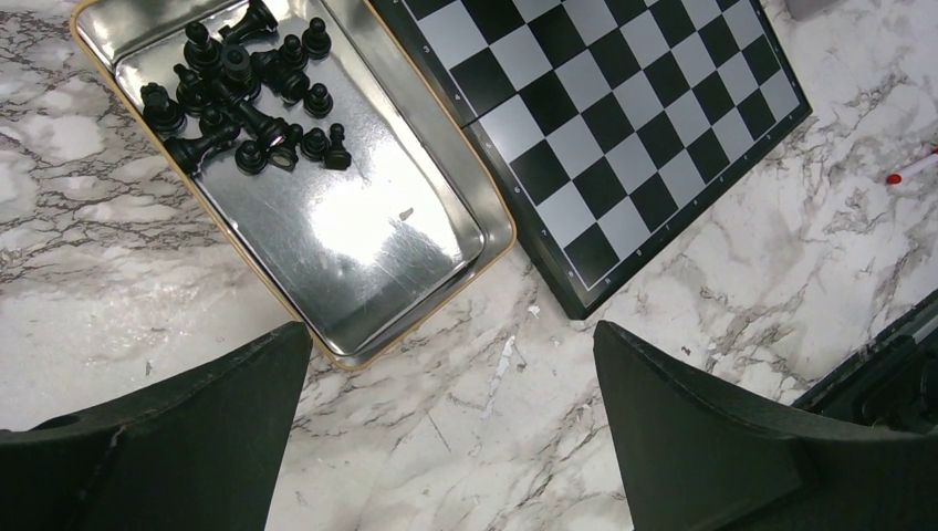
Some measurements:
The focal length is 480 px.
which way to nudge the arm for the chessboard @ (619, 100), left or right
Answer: From what I can see, right.
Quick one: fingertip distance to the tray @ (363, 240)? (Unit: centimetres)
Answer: approx 14.2 centimetres
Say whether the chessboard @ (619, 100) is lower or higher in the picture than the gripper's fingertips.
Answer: In the picture, the chessboard @ (619, 100) appears higher than the gripper's fingertips.
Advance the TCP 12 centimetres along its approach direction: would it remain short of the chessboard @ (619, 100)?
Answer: Yes
